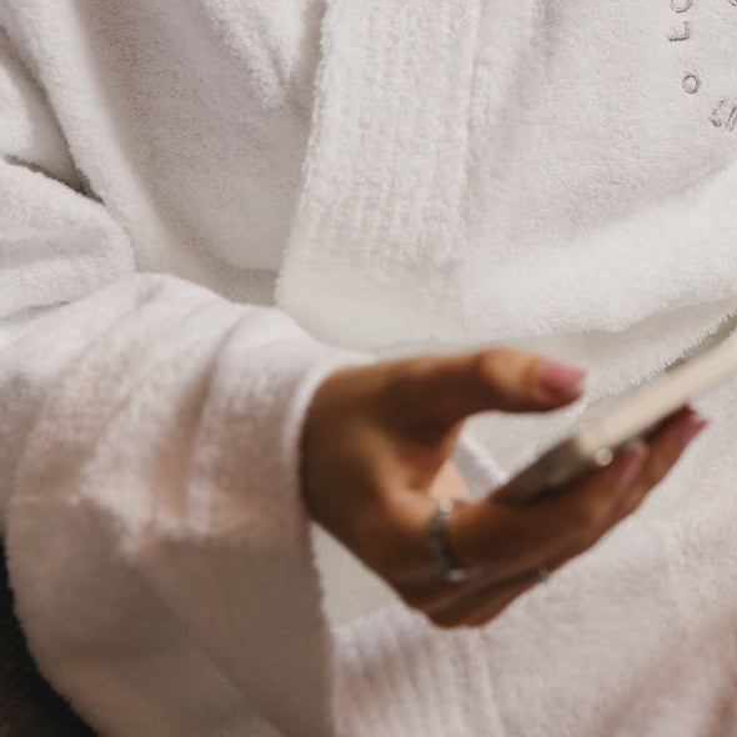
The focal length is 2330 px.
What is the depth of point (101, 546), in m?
0.787
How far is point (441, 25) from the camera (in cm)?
86.1
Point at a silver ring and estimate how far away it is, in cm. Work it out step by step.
Pixel: (442, 544)
Opposite edges: (440, 502), (450, 581)
Size in pixels = sqrt((450 - 440)^2 + (581 - 502)^2) = 80 px
Actual size ≈ 2.4 cm
Distance = focal length * actual size / size in pixels = 2330 * 2.4 / 80 = 69.9 cm
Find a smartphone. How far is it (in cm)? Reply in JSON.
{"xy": [637, 416], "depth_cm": 63.9}
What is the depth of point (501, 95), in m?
0.866
